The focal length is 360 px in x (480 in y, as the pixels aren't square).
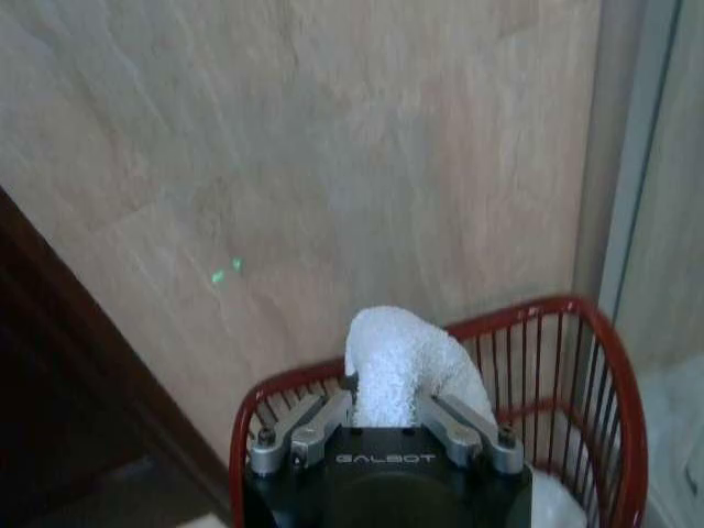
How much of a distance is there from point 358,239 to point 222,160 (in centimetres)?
13.0

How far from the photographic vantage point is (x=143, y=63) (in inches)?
10.02

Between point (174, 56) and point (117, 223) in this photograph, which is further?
point (117, 223)

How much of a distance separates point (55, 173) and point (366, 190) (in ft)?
0.83

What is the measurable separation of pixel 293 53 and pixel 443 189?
15.7 centimetres

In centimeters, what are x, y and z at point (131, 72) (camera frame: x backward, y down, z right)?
(-25.6, -10.6, -16.3)

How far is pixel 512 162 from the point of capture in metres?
0.32

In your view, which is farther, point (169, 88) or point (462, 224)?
point (462, 224)

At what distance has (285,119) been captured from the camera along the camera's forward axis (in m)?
0.28

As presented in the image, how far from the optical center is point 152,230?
1.042 ft

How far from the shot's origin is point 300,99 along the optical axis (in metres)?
0.28

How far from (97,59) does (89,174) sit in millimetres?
72

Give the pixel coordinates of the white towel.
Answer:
(397,363)

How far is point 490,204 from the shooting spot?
1.120ft

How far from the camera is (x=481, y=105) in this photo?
0.30m

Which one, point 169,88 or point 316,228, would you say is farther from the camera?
point 316,228

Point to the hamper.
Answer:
[595, 373]

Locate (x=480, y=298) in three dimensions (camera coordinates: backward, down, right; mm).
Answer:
(-387, 25, 133)

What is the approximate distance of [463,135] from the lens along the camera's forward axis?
0.31m
